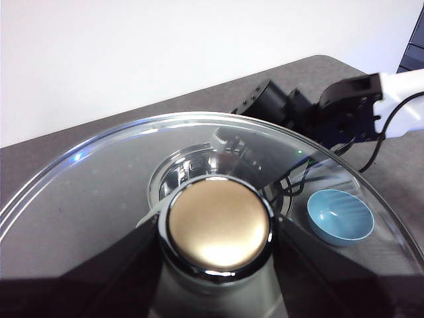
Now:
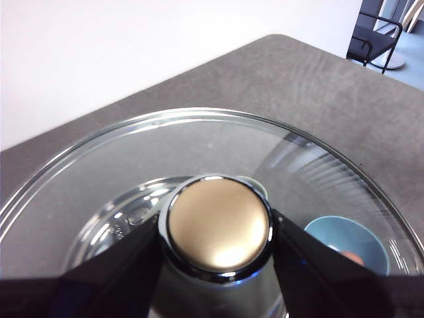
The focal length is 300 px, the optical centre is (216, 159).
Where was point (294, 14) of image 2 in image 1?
[342, 40]
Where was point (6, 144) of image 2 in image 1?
[101, 115]
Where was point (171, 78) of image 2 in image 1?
[227, 82]
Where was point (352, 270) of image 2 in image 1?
on the gripper
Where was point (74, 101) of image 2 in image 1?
[152, 91]
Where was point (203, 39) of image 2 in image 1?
[257, 53]
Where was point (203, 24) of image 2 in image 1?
[259, 41]
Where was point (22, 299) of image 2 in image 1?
on the gripper
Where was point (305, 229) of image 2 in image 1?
[314, 196]
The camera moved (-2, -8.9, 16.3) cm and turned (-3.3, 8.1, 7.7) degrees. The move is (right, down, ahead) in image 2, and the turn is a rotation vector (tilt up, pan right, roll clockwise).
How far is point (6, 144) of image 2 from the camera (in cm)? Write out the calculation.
Match in image 1: (101, 115)
Lens distortion: small
Corrected for the turn = (101, 115) rotated by (3.3, -8.1, -7.7) degrees = (41, 114)
Disparity in x = 41 − 6 = 35 px
Pixels from centre = 41 − 216 = -175 px
Depth = (focal length × move right − pixels from centre × move ahead) / disparity = (300 × (-2) − (-175) × 16.3) / 35 = (-600 − (-2852.5)) / 35 = 2252.5 / 35 = 64.4 cm
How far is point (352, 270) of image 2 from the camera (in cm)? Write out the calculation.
Match in image 1: it moves with the camera, so can't triangulate
Estimated depth ≈ 8.2 cm
